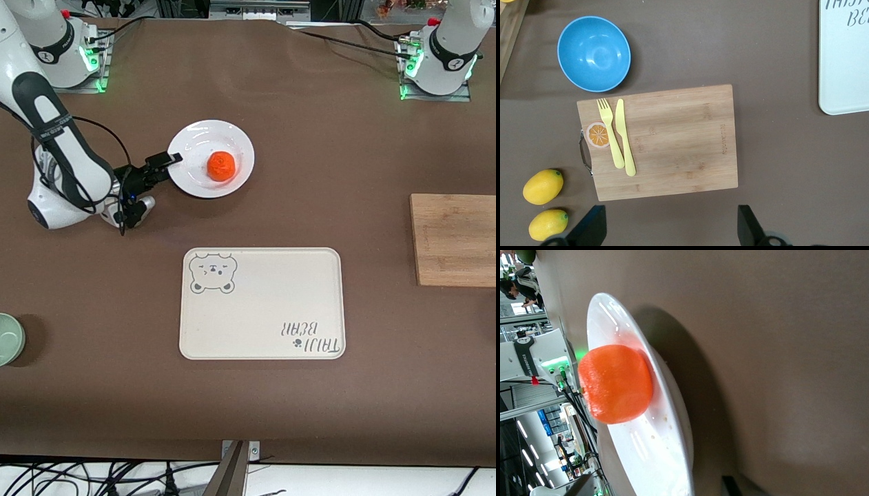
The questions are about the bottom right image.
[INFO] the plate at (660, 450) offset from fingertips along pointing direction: 7 cm
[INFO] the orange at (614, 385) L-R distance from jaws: 4 cm left
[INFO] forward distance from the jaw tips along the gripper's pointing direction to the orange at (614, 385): 3 cm
